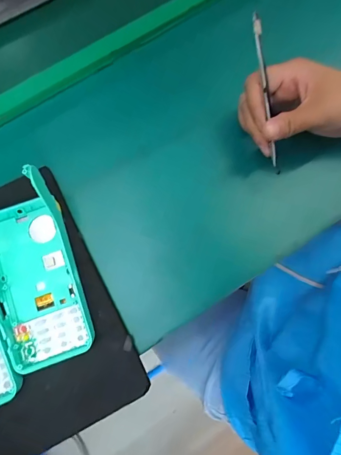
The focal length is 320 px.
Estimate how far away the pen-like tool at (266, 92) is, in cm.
28.3
